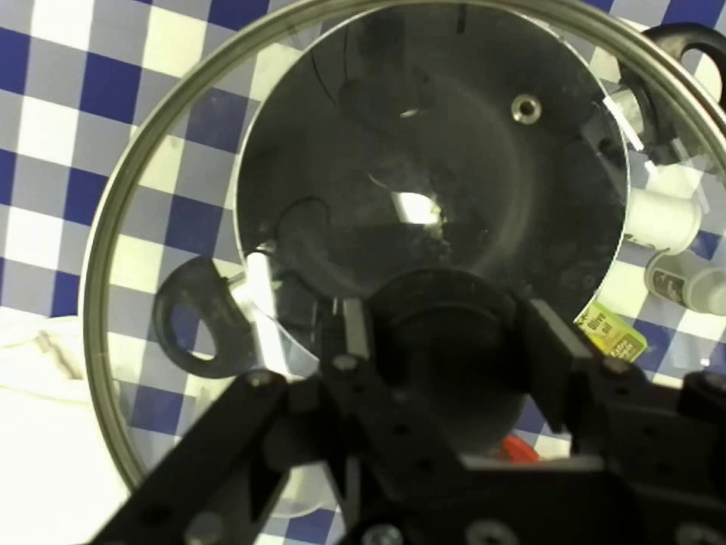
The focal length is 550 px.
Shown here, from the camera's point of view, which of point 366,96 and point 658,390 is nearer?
point 658,390

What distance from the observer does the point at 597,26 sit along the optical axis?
7.67 inches

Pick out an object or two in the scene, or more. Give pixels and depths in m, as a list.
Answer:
- towels (14,446): 0.448 m

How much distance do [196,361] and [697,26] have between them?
12.84 inches

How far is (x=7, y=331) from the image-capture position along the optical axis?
452 millimetres

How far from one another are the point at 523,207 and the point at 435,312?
2.95 inches

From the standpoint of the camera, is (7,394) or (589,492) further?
(7,394)

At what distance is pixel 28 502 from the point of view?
0.462 m

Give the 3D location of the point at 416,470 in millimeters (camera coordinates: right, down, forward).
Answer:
(8, 31, 87)

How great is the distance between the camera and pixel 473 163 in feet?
0.675

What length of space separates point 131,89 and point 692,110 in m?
0.366

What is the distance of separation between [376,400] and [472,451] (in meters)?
0.059

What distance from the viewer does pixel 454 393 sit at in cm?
15.2

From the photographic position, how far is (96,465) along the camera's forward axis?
0.457m

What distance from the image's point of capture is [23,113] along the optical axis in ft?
1.345

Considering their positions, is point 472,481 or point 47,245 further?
point 47,245

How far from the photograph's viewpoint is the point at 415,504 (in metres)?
0.080

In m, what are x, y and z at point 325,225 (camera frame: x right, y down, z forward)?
(-0.014, -0.017, 0.206)
